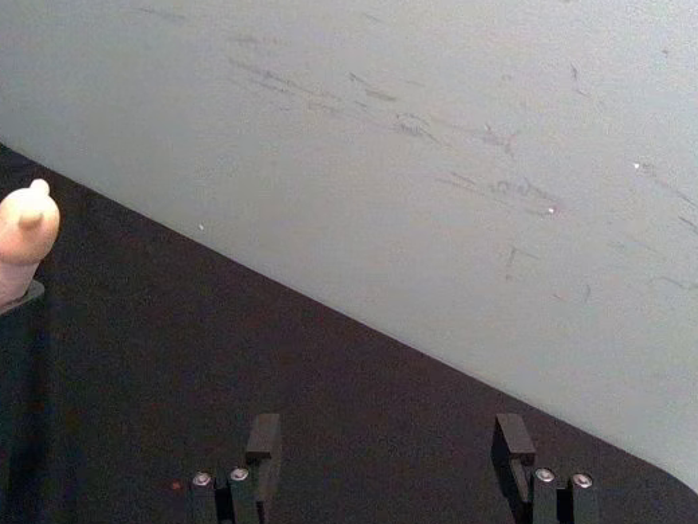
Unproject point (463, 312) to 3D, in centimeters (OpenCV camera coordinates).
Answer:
(9.4, 4.1, 43.0)

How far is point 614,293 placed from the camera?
38.7 centimetres

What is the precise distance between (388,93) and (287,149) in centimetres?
9.4

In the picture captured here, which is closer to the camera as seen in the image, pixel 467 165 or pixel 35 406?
pixel 35 406

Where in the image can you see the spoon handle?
(12,249)

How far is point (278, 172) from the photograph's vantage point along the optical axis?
1.436 ft

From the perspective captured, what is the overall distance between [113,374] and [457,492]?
220 mm

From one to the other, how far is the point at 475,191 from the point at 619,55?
127 mm

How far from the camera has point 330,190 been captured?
42.8cm

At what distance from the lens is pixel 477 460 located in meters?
0.348

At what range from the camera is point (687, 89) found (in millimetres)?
327

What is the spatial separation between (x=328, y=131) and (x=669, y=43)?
0.776ft

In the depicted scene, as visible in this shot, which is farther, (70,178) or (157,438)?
(70,178)

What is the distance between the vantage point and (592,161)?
36.0 cm

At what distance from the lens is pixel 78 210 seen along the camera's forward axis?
17.63 inches

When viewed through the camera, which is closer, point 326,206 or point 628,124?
point 628,124

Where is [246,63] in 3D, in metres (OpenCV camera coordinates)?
(-0.080, -0.155, 0.414)

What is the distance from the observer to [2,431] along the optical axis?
18.1cm
